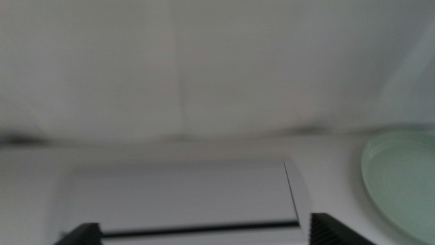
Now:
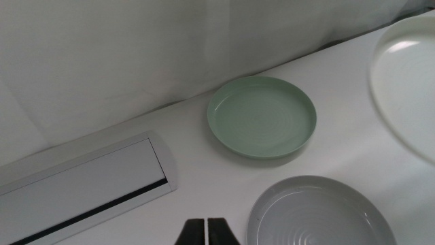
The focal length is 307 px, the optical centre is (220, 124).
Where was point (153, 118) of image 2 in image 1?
[293, 143]
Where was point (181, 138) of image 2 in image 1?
[321, 178]
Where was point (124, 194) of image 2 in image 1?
[248, 221]
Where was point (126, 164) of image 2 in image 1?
[255, 186]
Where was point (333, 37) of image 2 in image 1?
out of view
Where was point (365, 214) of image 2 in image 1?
out of view
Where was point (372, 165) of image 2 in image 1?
out of view
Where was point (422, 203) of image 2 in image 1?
out of view
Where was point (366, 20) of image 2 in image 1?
out of view
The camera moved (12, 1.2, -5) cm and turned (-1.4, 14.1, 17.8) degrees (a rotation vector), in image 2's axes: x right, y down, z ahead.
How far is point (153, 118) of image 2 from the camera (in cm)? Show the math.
Same point in image 1: (293, 143)
Lens distortion: small
Corrected for the turn = (293, 143) rotated by (1.4, -14.1, -17.8) degrees = (218, 124)
Disparity in x = 218 - 153 = 65 px
Pixels from centre = 218 - 220 = -2 px
Depth = (focal length * move right - pixels from centre * move ahead) / disparity = (307 * 12 - (-2) * (-5)) / 65 = (3684 - 10) / 65 = 3674 / 65 = 56.5 cm
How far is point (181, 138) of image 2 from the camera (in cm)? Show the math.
Same point in image 1: (321, 178)
Lens distortion: small
Corrected for the turn = (321, 178) rotated by (1.4, -14.1, -17.8) degrees = (253, 147)
Disparity in x = 253 - 181 = 72 px
Pixels from centre = 253 - 220 = 33 px
Depth = (focal length * move right - pixels from centre * move ahead) / disparity = (307 * 12 - 33 * (-5)) / 72 = (3684 - (-165)) / 72 = 3849 / 72 = 53.5 cm
